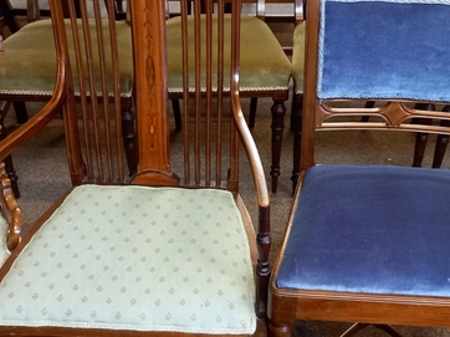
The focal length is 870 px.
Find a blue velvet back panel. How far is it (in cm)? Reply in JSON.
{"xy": [407, 50], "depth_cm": 173.4}
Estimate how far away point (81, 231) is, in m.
1.683
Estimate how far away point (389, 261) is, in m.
1.557
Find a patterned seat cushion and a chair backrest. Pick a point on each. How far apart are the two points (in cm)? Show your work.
Patterned seat cushion: pixel (134, 265), depth ≈ 161.8 cm
Chair backrest: pixel (147, 67), depth ≈ 177.1 cm
Offset across the image ≈ 39.3 cm
Depth offset = 177.1 − 161.8 = 15.3 cm
Straight-line distance = √(offset across the image² + depth offset²) = √(39.3² + 15.3²) = 42.2 cm
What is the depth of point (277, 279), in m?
1.549
